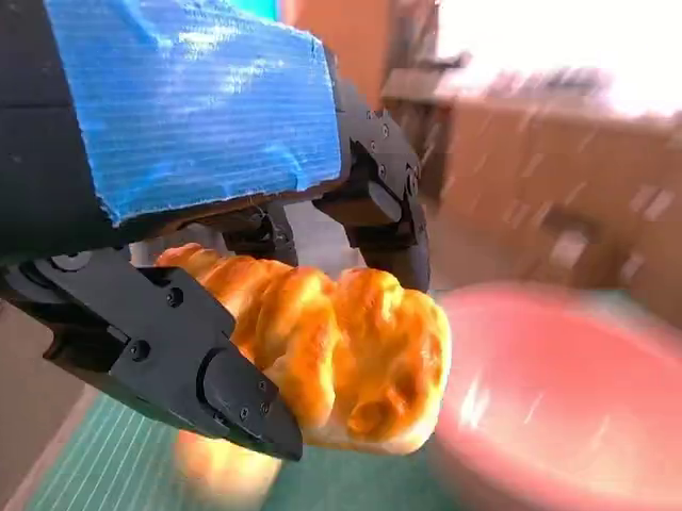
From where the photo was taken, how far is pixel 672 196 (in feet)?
4.563

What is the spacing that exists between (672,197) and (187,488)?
169.4cm

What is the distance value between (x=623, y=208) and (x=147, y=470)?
1751 millimetres

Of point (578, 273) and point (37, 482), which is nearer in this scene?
point (37, 482)

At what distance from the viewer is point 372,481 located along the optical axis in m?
0.291

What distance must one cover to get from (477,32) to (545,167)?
0.818 m

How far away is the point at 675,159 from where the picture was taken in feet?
4.496

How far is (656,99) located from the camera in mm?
1536

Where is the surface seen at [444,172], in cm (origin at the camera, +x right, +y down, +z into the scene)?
(57.2, -46.4, 227.5)

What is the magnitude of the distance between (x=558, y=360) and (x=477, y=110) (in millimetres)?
1931

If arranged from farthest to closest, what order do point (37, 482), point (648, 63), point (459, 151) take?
point (459, 151) > point (648, 63) > point (37, 482)

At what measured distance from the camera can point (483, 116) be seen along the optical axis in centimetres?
199.5

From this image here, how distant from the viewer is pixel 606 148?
154.6cm

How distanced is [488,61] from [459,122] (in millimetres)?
316

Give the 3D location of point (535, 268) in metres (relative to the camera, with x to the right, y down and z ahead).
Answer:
(0.892, 0.049, 1.898)

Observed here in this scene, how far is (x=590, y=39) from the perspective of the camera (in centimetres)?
166.6

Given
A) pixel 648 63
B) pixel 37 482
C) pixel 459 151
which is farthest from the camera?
pixel 459 151

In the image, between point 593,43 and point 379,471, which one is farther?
point 593,43

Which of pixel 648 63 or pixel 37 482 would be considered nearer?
pixel 37 482

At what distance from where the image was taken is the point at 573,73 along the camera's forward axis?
1.741 meters

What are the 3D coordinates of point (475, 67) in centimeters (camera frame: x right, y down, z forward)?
(68.7, -96.3, 209.7)

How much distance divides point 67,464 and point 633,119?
5.901ft

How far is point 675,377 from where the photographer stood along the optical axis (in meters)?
0.274
